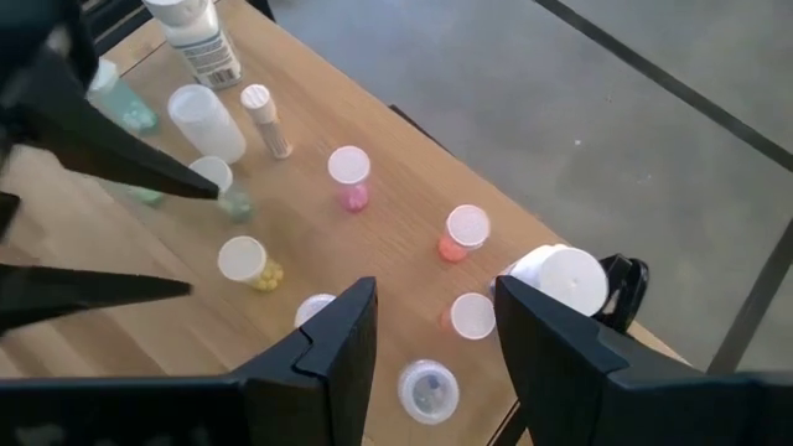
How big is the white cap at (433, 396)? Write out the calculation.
Actual size ≈ 3.4 cm
Edges: (405, 368), (451, 414)
Size in pixels = √((451 − 405)² + (414 − 368)²) = 65 px
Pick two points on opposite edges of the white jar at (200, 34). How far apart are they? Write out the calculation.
Actual size ≈ 3.5 cm
Edges: (177, 49), (219, 23)
Size in pixels = √((219 − 177)² + (49 − 23)²) = 49 px
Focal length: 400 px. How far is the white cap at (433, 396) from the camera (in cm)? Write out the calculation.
Depth = focal length × actual size / size in pixels = 400 × 3.4 / 65 = 20.9 cm
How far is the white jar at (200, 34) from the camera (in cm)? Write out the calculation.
Depth = focal length × actual size / size in pixels = 400 × 3.5 / 49 = 28.6 cm
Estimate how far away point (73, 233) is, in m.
0.44
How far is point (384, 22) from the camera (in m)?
1.58
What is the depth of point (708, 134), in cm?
149.7
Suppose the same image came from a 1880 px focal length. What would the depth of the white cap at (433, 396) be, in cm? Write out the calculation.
Depth = focal length × actual size / size in pixels = 1880 × 3.4 / 65 = 98.3 cm
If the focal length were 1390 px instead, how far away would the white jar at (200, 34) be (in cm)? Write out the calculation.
Depth = focal length × actual size / size in pixels = 1390 × 3.5 / 49 = 99.3 cm
